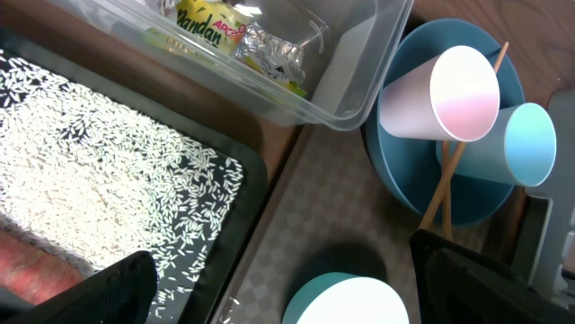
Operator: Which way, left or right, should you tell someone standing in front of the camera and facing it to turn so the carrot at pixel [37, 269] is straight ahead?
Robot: right
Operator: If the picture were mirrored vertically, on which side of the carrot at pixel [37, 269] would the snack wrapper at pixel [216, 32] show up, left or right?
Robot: right
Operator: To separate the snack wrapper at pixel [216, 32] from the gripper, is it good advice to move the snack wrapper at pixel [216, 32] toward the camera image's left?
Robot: yes
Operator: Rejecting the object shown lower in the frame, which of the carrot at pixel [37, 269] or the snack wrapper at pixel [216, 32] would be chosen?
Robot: the snack wrapper
